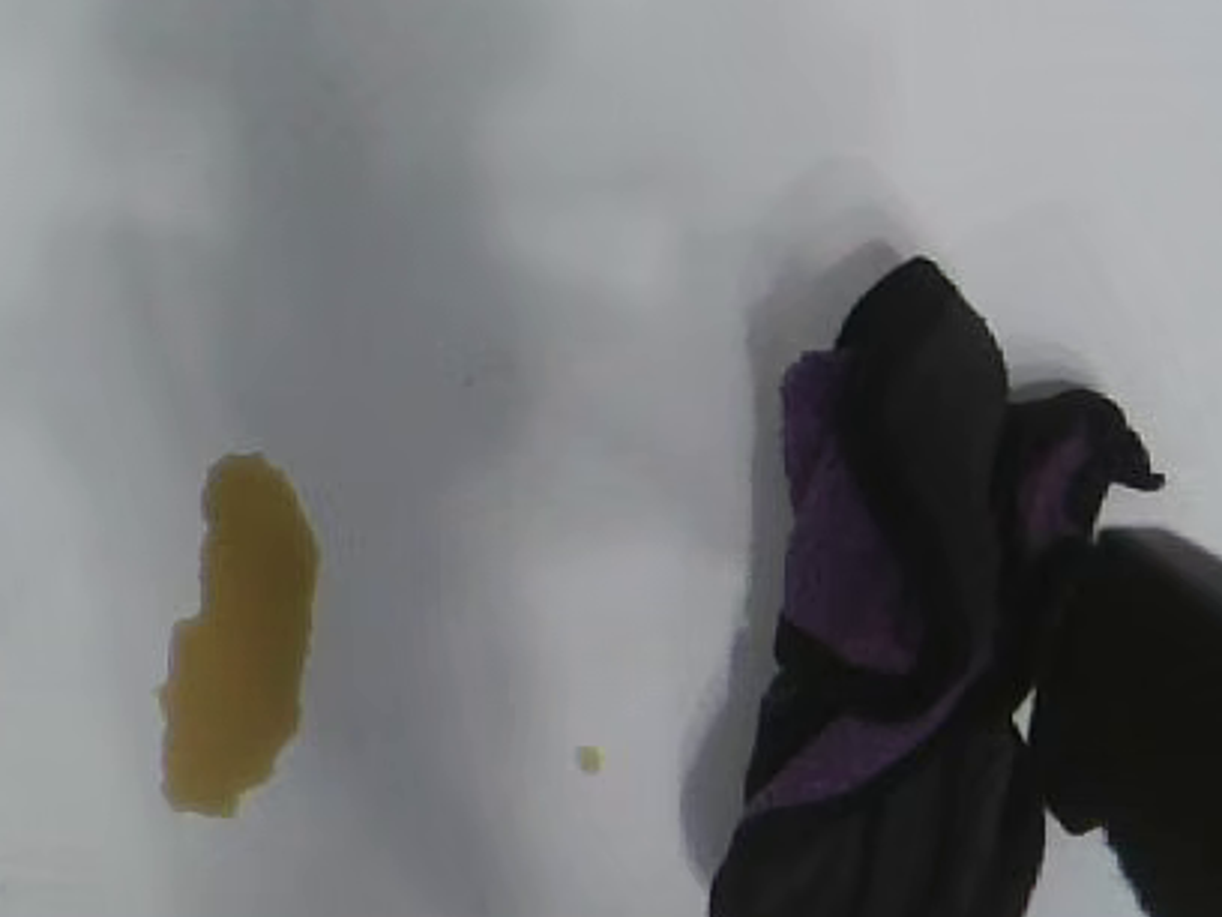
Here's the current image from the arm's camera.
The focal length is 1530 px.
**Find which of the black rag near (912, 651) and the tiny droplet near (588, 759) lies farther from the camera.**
The tiny droplet.

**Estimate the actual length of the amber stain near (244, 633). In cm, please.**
7.7 cm.

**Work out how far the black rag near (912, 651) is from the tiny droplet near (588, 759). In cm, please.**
8.2 cm.

